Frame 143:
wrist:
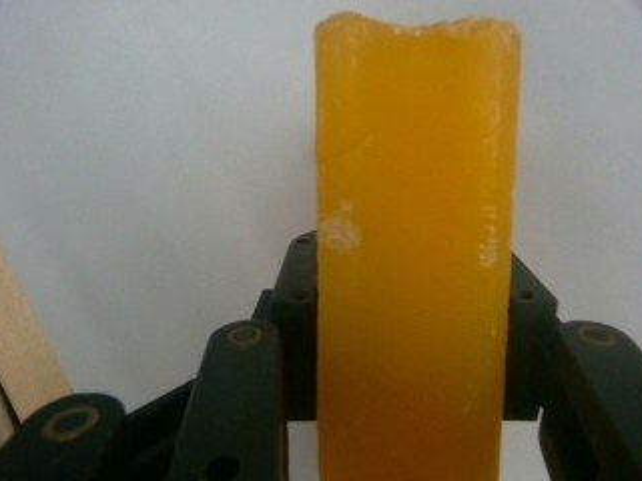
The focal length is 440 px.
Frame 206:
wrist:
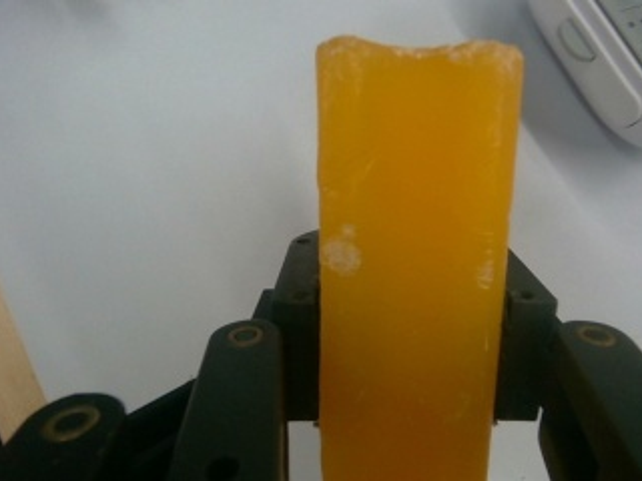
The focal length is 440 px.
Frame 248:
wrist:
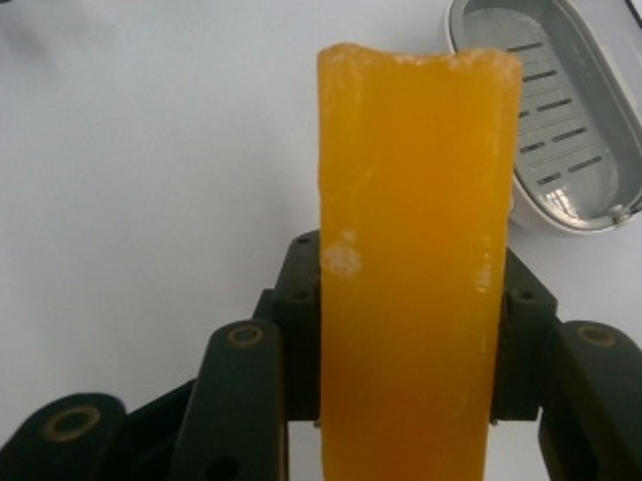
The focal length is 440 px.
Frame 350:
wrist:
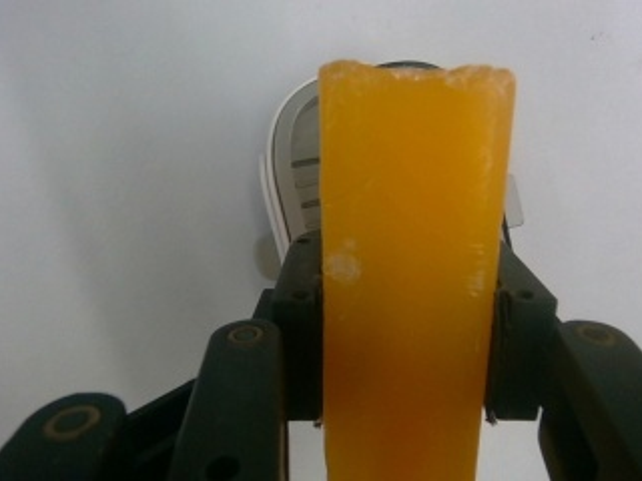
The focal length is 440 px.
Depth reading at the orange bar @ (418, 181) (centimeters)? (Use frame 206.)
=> It's about 6.8 cm away.
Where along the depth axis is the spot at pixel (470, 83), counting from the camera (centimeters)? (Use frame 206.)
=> Approximately 6.4 cm.
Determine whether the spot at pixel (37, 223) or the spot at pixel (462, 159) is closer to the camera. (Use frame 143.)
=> The spot at pixel (462, 159) is closest.
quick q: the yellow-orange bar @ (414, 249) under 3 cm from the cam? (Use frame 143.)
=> no
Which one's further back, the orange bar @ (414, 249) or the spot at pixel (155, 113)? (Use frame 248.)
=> The spot at pixel (155, 113) lies farther out.
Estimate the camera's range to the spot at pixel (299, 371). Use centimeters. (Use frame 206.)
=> The camera is 8.1 cm from the spot at pixel (299, 371).
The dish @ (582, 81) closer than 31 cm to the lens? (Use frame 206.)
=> yes
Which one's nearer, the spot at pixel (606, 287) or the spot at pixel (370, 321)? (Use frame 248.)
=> The spot at pixel (370, 321), it seems.
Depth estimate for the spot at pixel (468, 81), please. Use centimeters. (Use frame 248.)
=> Looks like 6.4 cm.
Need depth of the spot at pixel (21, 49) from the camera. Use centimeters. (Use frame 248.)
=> Around 23.9 cm.
